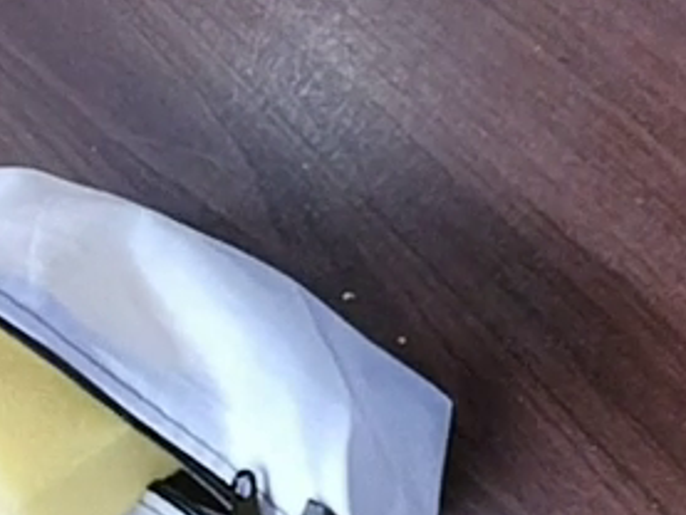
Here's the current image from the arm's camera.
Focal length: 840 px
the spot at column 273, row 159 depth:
27.5 centimeters
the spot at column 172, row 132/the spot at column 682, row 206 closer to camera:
The spot at column 682, row 206
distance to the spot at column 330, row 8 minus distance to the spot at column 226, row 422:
11.0 centimeters
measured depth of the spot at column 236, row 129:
28.2 centimeters
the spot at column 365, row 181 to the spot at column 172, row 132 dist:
7.6 centimeters
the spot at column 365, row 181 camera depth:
26.2 centimeters
